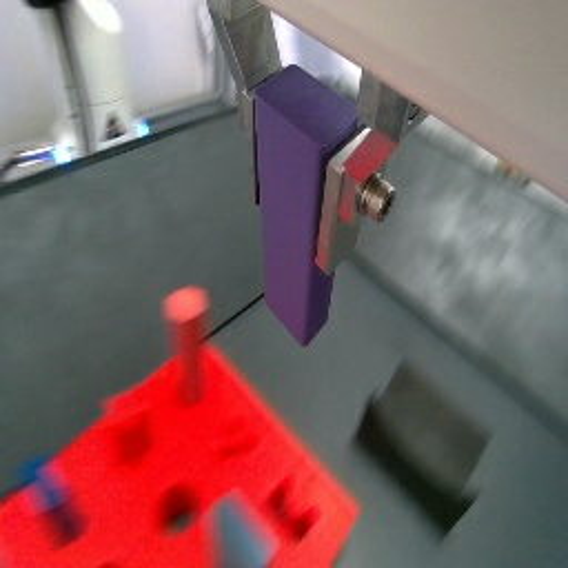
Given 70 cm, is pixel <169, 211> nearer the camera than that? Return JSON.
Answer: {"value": true}
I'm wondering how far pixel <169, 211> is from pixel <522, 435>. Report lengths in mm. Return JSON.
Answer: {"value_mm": 510}
